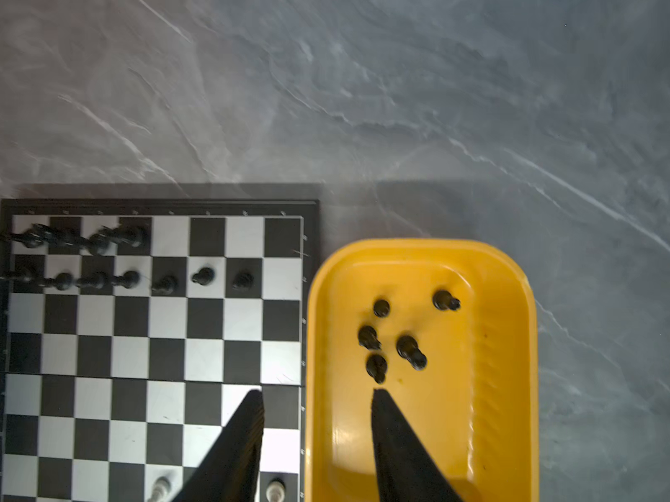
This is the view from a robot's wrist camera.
- From the camera's own point of view, is the yellow tray at x=466, y=403 toward its left or right?
(a) right (b) left
- a
- If a marble started at the board at x=126, y=372 and rolled straight toward the left edge of the photo, would it cross the photo's centre line?
(a) no (b) yes
- a
